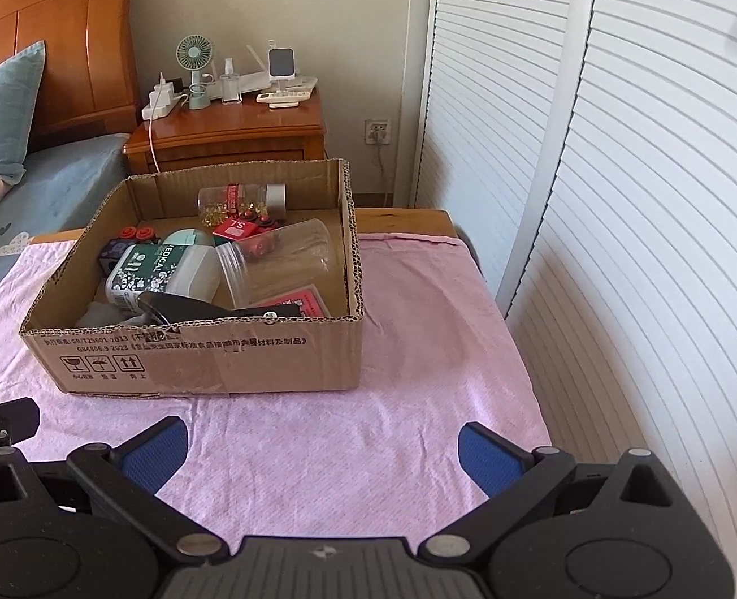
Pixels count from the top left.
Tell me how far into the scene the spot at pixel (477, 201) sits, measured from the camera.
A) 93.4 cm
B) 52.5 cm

A) 93.4 cm

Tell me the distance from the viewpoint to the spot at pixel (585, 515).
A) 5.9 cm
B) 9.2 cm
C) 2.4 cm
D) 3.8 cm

A) 5.9 cm

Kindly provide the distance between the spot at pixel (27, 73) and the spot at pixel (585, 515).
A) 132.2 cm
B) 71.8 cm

A) 132.2 cm

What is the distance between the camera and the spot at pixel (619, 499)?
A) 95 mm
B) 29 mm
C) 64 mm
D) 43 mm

C) 64 mm

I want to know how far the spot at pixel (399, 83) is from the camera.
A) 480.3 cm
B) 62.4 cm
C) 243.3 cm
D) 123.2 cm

D) 123.2 cm

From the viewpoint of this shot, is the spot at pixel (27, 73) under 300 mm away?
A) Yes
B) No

B) No

